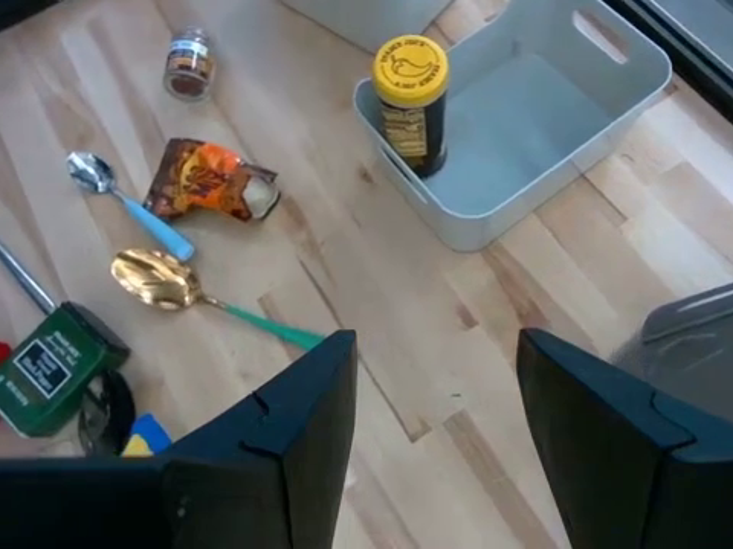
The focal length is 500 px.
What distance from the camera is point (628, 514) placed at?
6.4 cm

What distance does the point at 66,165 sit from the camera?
0.466m

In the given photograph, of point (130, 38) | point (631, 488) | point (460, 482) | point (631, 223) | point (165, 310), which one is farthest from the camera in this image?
point (130, 38)

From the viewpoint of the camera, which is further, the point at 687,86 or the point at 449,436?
the point at 687,86

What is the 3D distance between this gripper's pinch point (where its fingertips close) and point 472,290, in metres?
0.274

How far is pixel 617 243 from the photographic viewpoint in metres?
0.370

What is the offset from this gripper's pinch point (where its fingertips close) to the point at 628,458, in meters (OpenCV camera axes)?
(0.016, 0.006, -0.045)

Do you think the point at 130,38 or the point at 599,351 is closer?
the point at 599,351

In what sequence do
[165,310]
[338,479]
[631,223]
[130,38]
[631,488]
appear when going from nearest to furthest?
1. [631,488]
2. [338,479]
3. [631,223]
4. [165,310]
5. [130,38]

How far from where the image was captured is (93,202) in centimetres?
44.8

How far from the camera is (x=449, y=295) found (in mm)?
376

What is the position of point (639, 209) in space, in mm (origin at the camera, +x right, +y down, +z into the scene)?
(215, -51, 377)

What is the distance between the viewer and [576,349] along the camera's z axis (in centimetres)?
9.0

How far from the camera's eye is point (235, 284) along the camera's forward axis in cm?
40.3

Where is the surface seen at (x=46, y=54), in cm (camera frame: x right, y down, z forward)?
(-32.0, -22.2, 51.6)

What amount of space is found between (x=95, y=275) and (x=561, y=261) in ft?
1.230

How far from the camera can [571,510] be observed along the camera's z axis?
80 millimetres

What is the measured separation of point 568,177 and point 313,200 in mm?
205

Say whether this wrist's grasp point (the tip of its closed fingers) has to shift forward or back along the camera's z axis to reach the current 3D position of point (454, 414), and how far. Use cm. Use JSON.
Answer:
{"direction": "forward", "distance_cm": 23.9}

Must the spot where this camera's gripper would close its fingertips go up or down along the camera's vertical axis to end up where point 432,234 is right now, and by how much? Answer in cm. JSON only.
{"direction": "up", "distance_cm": 5.0}

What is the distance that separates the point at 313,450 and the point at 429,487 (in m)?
0.293

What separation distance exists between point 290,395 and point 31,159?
1.675ft

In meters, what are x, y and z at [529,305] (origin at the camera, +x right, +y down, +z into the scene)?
(0.122, 0.023, 0.365)

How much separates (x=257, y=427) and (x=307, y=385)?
1.4 centimetres

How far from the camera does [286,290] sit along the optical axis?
0.396 metres

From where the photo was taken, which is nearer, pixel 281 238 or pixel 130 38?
pixel 281 238

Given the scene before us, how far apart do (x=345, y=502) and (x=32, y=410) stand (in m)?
0.226
